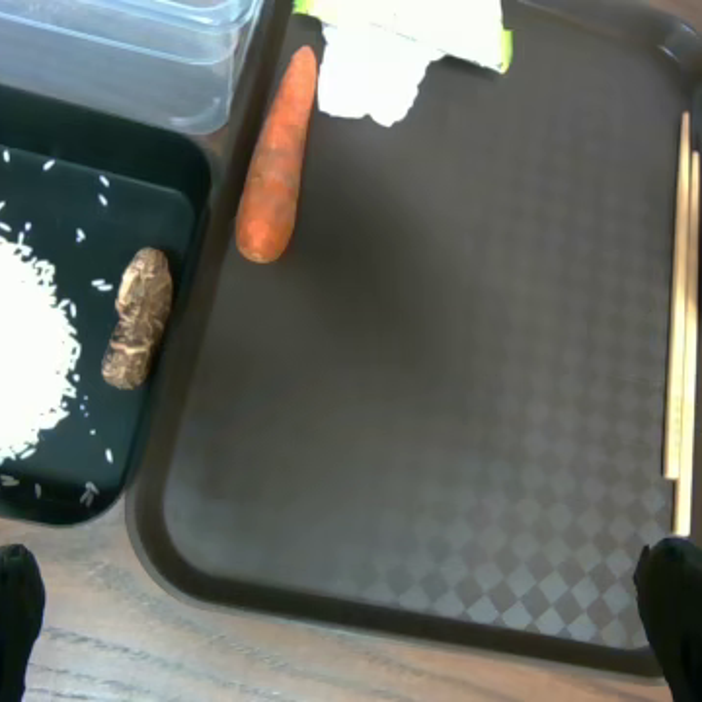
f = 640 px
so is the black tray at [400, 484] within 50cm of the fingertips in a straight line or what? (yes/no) yes
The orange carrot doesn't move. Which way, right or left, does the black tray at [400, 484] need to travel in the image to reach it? left
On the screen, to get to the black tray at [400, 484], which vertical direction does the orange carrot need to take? down
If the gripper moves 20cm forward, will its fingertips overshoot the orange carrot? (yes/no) no
